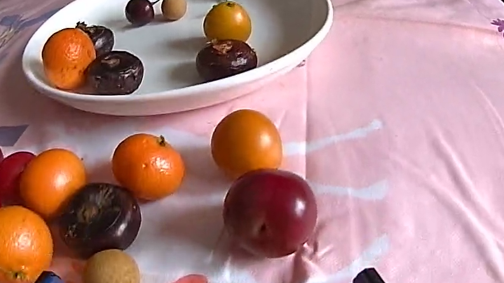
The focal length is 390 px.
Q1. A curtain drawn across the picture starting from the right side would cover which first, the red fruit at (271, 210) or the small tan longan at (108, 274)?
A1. The red fruit

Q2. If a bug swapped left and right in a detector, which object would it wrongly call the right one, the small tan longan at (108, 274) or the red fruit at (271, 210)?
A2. The small tan longan

